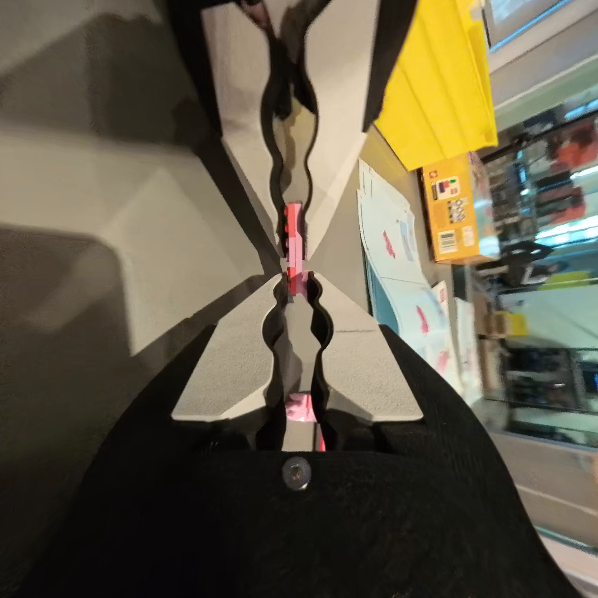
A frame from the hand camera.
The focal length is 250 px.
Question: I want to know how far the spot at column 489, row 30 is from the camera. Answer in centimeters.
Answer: 227.3 centimeters

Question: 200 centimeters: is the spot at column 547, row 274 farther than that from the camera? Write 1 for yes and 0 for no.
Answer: 1

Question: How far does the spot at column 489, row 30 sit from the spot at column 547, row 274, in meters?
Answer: 3.672 meters

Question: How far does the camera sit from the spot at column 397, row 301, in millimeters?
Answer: 233 millimeters

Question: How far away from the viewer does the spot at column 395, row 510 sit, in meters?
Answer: 0.045 meters

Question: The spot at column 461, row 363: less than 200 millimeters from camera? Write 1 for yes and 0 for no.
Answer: 0

